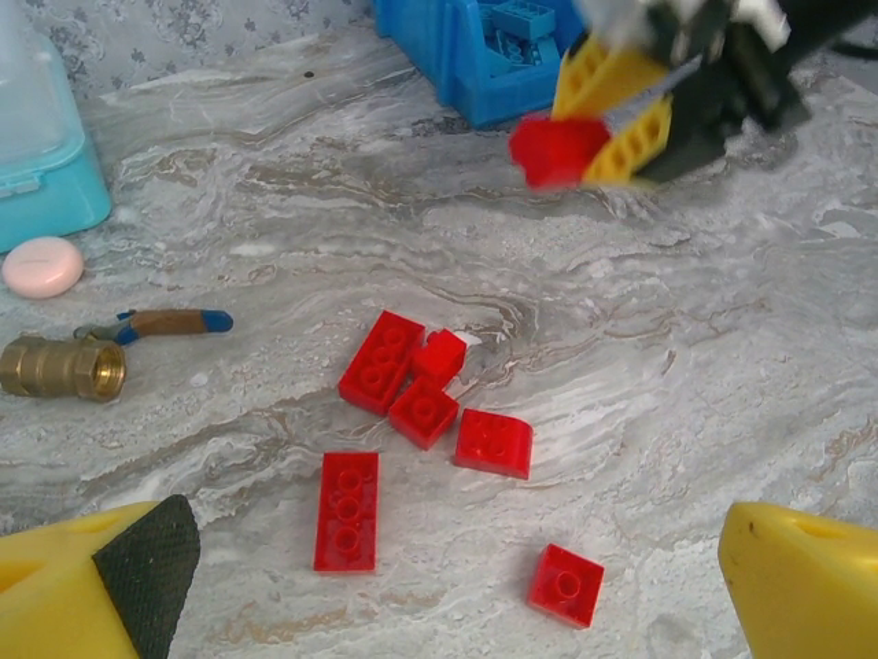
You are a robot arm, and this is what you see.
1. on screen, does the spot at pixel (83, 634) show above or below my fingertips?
below
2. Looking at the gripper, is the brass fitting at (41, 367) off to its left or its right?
left
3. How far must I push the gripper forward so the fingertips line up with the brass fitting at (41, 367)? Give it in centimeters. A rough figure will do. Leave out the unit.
21
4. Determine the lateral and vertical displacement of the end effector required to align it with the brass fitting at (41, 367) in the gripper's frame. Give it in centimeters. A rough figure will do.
left 24, then down 8
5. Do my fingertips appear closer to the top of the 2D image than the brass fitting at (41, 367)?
no
